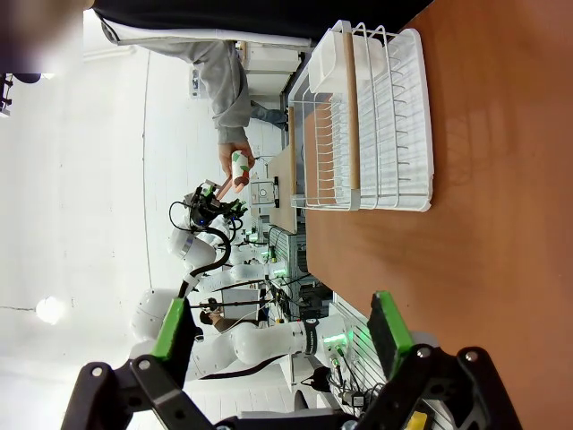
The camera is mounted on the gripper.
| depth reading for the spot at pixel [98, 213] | 290 cm. |
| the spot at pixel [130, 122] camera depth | 296 cm. |
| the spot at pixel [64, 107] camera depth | 278 cm. |
